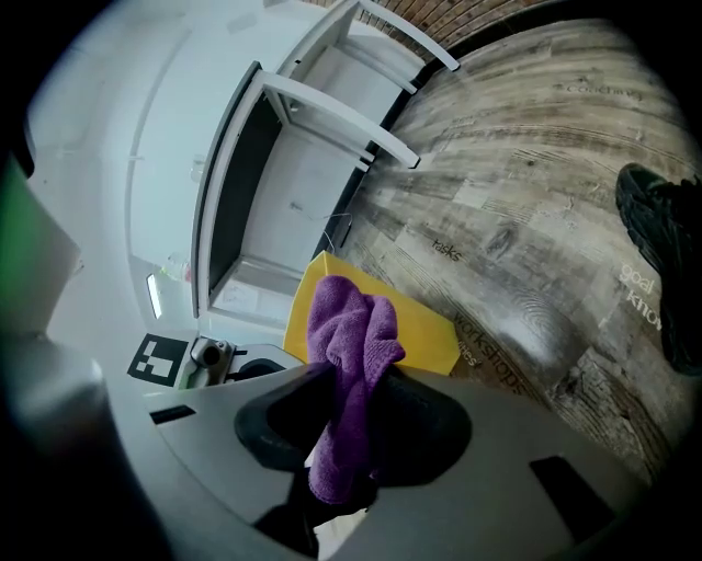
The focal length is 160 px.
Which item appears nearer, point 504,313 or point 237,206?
point 504,313

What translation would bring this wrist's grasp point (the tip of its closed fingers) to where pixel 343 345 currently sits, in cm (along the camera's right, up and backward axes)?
(0.0, 1.5, 0.9)

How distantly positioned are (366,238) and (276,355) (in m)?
0.732

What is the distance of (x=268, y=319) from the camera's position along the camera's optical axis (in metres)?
1.387

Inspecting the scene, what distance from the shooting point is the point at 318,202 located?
4.100 feet

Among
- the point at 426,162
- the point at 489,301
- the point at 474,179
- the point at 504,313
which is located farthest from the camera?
the point at 426,162

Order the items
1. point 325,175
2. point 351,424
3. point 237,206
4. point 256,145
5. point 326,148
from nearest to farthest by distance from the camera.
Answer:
point 351,424, point 256,145, point 237,206, point 326,148, point 325,175

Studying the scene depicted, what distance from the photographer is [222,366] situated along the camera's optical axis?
0.430ft

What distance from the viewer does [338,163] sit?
111.6cm

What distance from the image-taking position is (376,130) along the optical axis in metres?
0.494

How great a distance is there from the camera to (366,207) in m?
0.938

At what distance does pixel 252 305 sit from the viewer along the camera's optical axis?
4.166 feet

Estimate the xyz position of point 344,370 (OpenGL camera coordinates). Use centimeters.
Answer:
(-0.7, -5.2, -9.2)

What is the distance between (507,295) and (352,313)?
298mm

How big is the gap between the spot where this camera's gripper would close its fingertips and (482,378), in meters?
0.286

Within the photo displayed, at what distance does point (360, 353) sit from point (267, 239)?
1.494 metres

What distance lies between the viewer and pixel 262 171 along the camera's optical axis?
0.986 m

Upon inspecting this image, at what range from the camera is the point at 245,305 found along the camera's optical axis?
49.27 inches

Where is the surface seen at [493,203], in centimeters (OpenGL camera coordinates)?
(30.7, 17.9, -28.8)

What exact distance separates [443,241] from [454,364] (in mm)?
294

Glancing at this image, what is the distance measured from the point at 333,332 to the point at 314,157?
1.388m

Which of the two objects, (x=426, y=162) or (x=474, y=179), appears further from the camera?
(x=426, y=162)

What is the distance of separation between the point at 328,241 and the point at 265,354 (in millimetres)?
1369

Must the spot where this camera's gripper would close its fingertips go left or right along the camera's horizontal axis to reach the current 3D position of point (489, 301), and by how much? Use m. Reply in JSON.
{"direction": "right", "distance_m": 0.258}

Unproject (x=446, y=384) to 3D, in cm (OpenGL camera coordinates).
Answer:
(4.0, -4.4, -6.1)

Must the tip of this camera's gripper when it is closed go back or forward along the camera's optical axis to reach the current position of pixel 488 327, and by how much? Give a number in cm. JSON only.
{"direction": "forward", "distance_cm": 14.4}

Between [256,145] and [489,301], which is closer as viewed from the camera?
[489,301]
